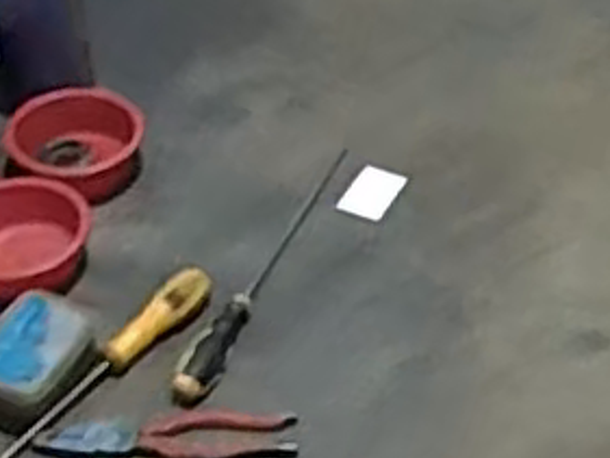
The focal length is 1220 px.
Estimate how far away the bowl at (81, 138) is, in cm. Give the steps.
Endpoints: (1, 145), (143, 145)
Real size ≈ 13.1 cm
Size in pixels = 143 − 1 = 142 px
Depth = focal length × real size ÷ size in pixels = 1220 × 13.1 ÷ 142 = 112.5 cm
